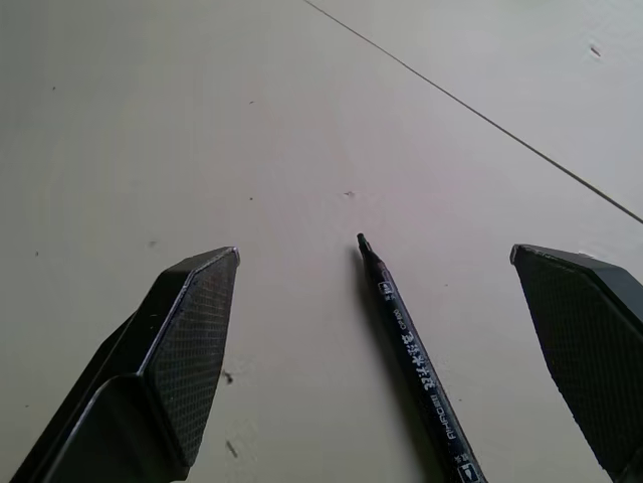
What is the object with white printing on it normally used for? Writing or drawing
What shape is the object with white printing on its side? It is long and thin, narrowing to a tip at one end.
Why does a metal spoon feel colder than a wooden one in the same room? Metal conducts heat away from your hand faster than wood does.
Tell me how far into the scene point (600, 207) sits, measured from the camera. About 18.0cm
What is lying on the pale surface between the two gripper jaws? A black marker
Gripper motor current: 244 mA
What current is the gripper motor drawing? The gripper motor is drawing 244 mA.
Who is nearer to the camera, point (524, 139) or point (384, 405)? Point (384, 405)
Which of the marker near (416, 367) and point (557, 290) is at the front, depth-wise? Point (557, 290)
